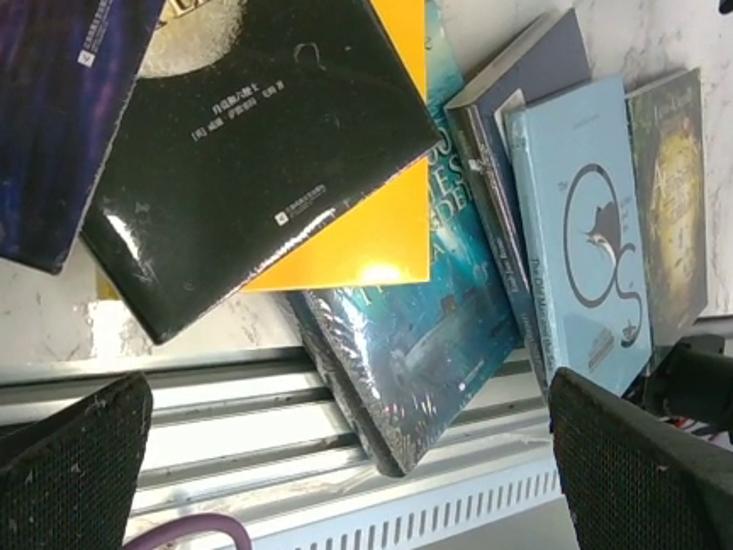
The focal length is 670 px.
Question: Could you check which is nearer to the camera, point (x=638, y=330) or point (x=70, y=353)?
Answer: Closer: point (x=70, y=353)

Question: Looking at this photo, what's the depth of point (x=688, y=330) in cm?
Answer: 64.4 centimeters from the camera.

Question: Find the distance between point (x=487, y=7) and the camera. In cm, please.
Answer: Close to 41.3 centimeters.

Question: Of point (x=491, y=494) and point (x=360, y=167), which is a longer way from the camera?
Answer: It's point (x=491, y=494).

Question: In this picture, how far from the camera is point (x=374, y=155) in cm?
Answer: 28.4 centimeters, roughly.

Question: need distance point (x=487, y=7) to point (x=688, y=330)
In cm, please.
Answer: I'd say 39.6 centimeters.

